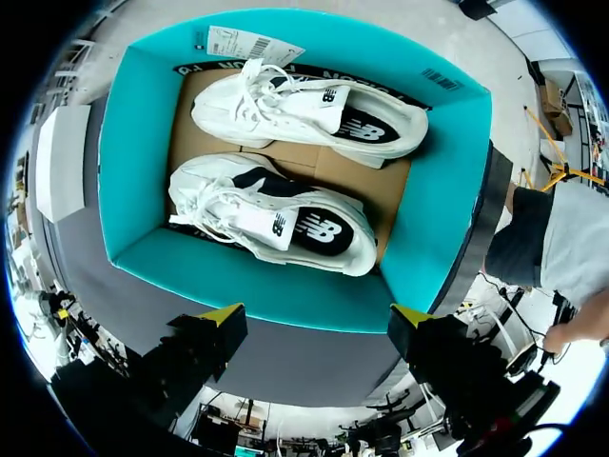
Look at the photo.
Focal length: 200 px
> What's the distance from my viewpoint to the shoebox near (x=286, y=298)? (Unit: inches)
approximately 8.3 in
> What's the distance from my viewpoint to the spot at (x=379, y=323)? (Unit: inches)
approximately 7.9 in
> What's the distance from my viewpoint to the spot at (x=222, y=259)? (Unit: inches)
approximately 9.6 in
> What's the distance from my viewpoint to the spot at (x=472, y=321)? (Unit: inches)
approximately 59.5 in
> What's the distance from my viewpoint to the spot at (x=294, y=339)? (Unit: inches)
approximately 15.8 in
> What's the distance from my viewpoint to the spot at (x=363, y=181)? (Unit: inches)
approximately 11.0 in
